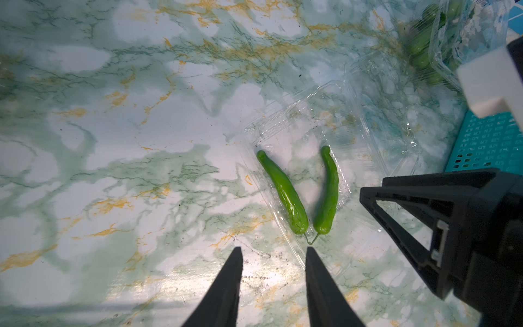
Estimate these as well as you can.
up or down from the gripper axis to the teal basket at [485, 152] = down
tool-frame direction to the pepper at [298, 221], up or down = down
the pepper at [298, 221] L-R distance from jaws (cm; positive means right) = 3.3
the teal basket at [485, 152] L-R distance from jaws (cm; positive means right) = 32.8
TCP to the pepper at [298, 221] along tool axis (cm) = 9.3
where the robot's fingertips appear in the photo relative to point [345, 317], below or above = above
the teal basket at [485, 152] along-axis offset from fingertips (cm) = 18.5
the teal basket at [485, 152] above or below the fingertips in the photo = above
